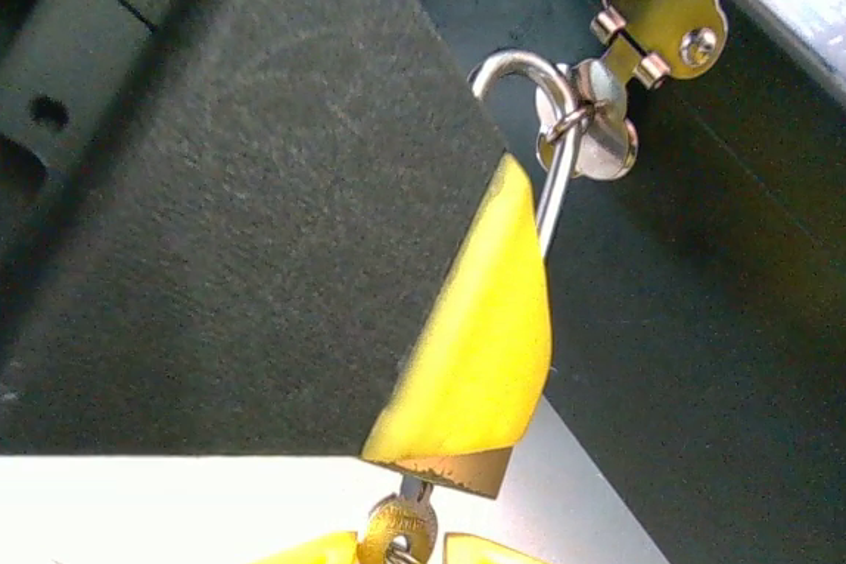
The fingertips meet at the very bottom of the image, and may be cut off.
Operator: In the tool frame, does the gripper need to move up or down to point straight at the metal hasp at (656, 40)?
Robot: Up.
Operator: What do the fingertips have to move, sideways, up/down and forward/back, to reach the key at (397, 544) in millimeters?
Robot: 1 mm to the left, then 6 mm up, then 3 mm back.
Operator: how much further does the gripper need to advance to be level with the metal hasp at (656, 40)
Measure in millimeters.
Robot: 40 mm.
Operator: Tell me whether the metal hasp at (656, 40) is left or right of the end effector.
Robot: Right.
